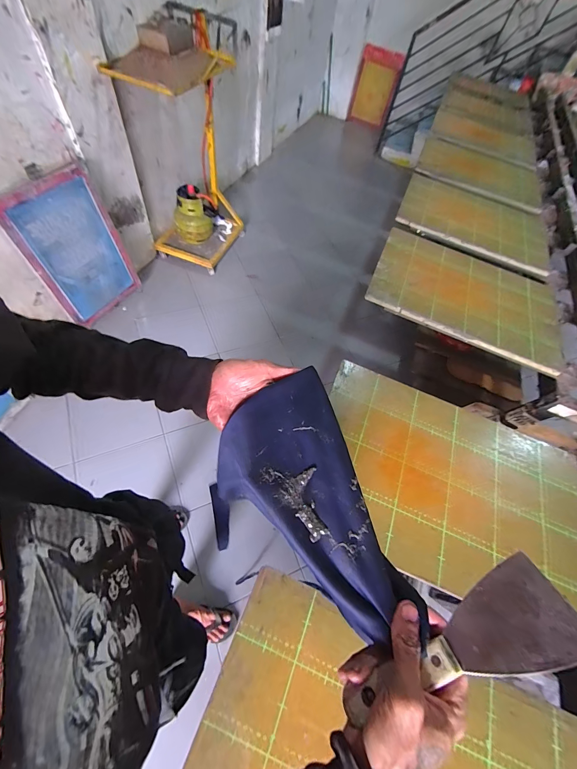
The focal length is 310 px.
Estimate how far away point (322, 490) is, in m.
0.285
